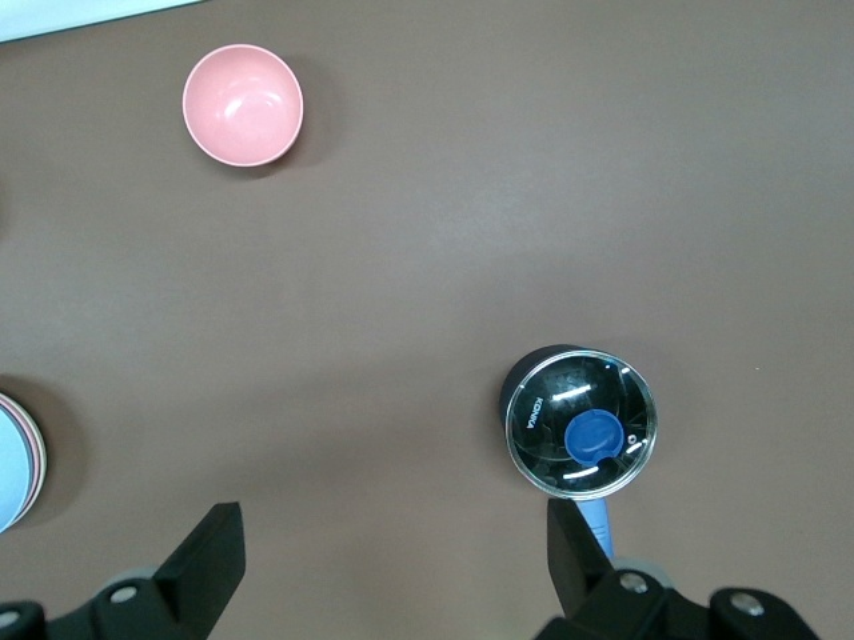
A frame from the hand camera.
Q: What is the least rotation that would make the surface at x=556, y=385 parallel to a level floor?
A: 16°
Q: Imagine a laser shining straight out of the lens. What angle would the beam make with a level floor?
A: 85°
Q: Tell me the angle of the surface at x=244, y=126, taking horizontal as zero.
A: 9°
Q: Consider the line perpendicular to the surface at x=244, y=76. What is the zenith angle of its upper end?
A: 36°
